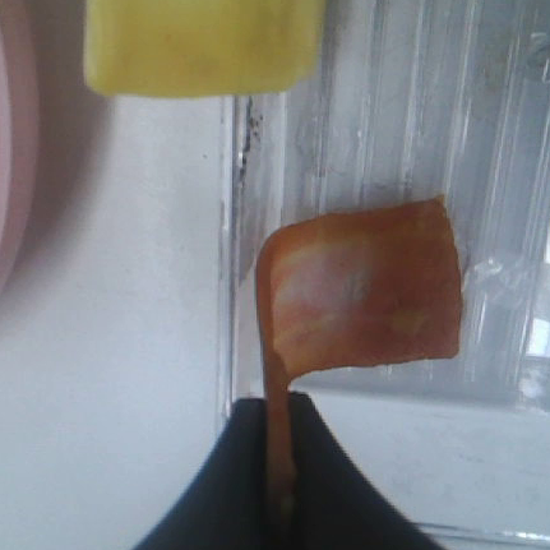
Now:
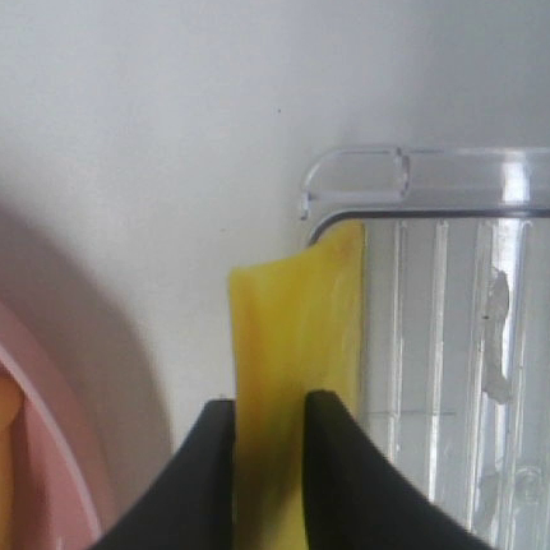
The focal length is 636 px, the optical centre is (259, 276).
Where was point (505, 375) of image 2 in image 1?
out of view
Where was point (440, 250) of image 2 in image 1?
out of view
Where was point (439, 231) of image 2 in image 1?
out of view
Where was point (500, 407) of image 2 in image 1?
out of view
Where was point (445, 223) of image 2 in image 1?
out of view
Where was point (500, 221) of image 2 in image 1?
out of view
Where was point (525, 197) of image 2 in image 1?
out of view
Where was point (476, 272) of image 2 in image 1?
out of view
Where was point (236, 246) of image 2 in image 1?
out of view
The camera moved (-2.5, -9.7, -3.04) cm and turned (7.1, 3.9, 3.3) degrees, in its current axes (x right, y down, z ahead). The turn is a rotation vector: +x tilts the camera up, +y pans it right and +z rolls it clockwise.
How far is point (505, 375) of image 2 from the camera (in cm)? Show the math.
Same point in image 1: out of view, so can't triangulate
Estimated depth ≈ 18.1 cm
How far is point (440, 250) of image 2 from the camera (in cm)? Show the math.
Same point in image 1: out of view, so can't triangulate
Estimated depth ≈ 17.4 cm
